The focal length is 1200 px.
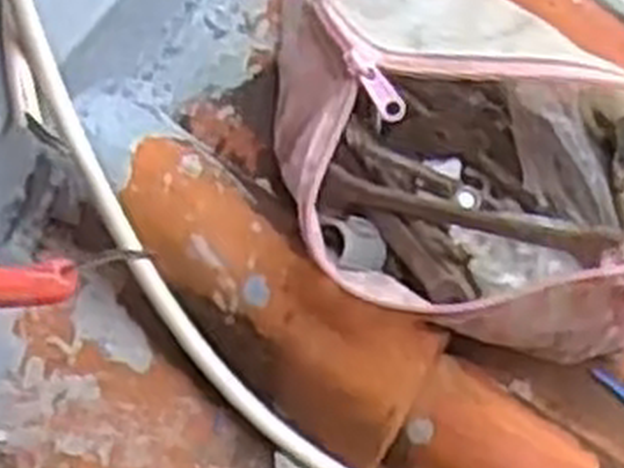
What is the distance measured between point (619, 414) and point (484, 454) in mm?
81

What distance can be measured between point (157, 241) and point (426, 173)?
11.9 centimetres

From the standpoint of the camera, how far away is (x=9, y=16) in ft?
1.583

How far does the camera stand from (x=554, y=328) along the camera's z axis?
0.506 m

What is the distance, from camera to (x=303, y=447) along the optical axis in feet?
1.741

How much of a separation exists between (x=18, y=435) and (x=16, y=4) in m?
0.187

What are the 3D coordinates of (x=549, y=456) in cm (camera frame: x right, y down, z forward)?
(10.3, 9.7, 51.6)

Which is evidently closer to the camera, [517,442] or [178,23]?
[517,442]

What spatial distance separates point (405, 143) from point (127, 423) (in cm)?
17.2

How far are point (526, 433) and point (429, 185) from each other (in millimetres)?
118

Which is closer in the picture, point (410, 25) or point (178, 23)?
point (410, 25)

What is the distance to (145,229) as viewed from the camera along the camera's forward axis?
52.5cm

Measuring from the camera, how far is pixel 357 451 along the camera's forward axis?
1.733 feet

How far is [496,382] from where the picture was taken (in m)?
0.549

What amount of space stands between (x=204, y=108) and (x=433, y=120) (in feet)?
0.364

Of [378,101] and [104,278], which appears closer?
[378,101]

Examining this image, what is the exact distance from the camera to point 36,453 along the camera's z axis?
21.39 inches

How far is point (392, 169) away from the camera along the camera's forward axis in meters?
0.537

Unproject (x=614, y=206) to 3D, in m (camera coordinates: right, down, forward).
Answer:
(0.132, -0.011, 0.511)

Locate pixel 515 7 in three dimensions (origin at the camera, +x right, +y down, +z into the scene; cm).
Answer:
(9.0, -10.0, 52.1)

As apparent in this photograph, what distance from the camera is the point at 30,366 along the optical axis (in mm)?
548
